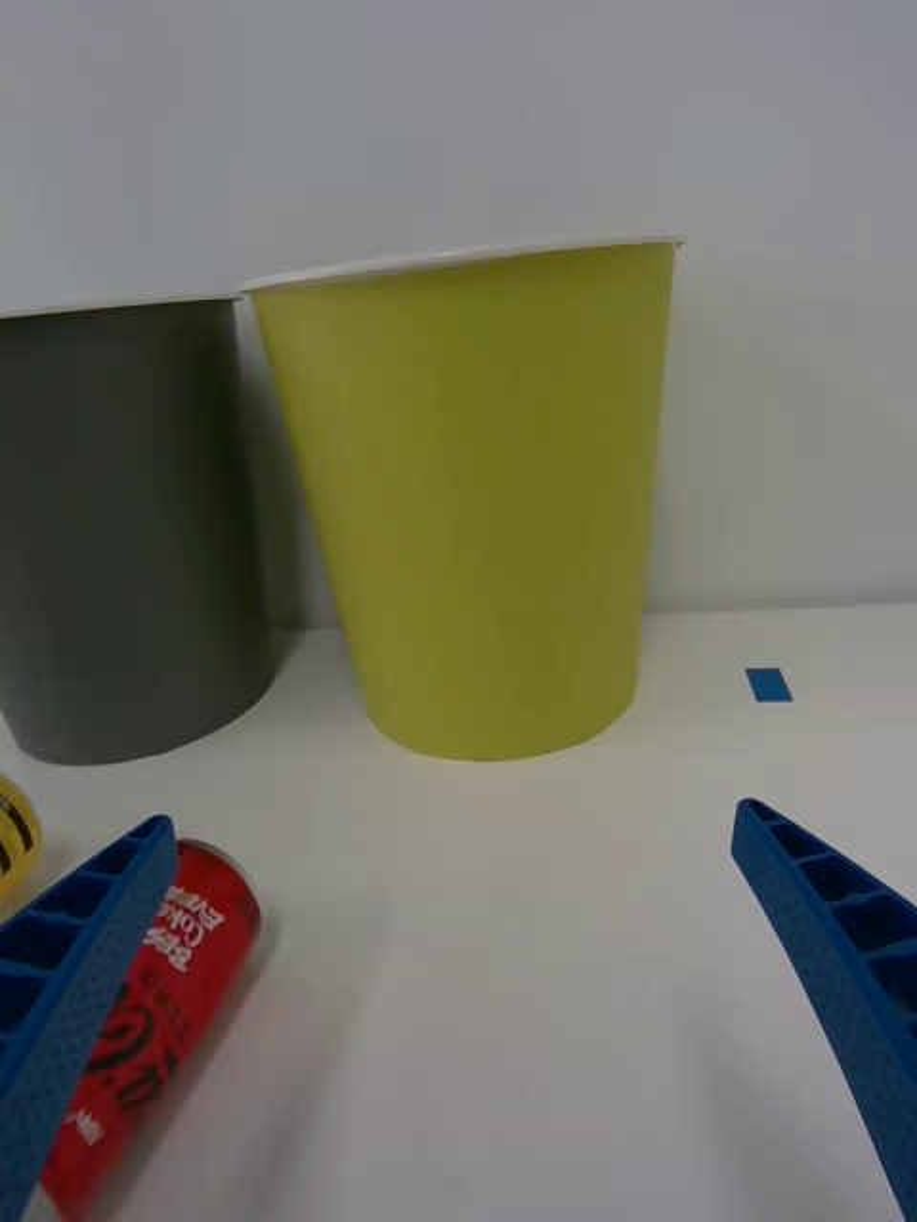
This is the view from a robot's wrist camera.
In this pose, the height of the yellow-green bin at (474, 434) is 22.6 cm.
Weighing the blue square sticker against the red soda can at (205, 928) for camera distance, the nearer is the red soda can.
